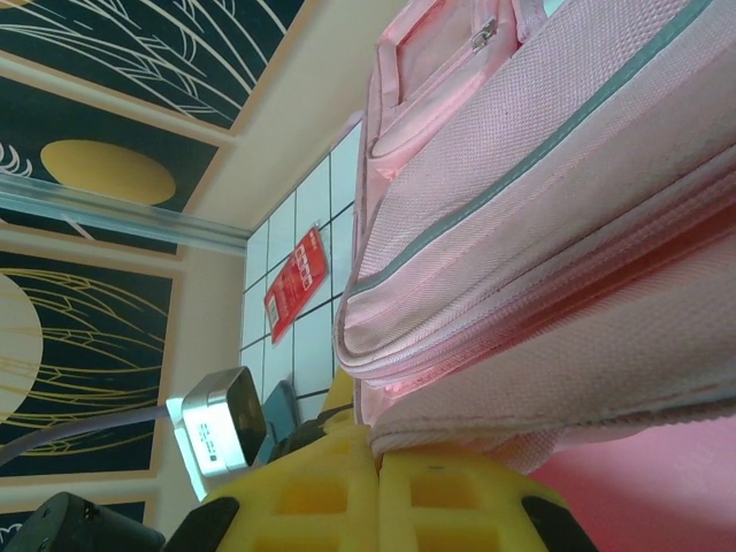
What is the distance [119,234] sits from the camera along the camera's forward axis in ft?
2.474

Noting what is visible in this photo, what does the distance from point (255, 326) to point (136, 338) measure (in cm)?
19.5

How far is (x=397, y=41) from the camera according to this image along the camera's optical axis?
1.140 feet

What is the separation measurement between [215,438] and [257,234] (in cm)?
59.1

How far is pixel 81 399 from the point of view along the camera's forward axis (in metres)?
0.651

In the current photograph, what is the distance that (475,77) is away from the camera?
0.790 ft

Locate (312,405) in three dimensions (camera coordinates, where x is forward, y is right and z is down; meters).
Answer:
(0.514, -0.063, 0.141)

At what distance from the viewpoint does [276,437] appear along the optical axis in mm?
540

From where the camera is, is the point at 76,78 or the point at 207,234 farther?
the point at 207,234

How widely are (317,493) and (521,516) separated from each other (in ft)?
0.103

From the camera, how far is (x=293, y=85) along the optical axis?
52.2cm

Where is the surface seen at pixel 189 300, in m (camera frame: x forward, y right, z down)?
(0.783, -0.308, 0.034)

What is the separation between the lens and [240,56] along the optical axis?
485 mm

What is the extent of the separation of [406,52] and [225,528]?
0.347 m

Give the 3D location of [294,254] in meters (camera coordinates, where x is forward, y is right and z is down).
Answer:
(0.598, -0.095, -0.034)

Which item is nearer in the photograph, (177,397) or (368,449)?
(368,449)

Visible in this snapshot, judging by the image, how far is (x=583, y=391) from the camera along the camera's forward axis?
76 millimetres

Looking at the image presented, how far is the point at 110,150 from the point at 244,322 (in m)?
0.320

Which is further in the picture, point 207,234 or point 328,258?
point 207,234

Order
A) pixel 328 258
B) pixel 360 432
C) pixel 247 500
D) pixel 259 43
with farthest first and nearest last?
pixel 328 258, pixel 259 43, pixel 360 432, pixel 247 500

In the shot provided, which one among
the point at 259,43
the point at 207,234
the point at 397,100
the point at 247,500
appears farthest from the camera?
the point at 207,234

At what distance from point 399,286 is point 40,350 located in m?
0.667

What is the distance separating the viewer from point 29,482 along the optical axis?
59.0 centimetres
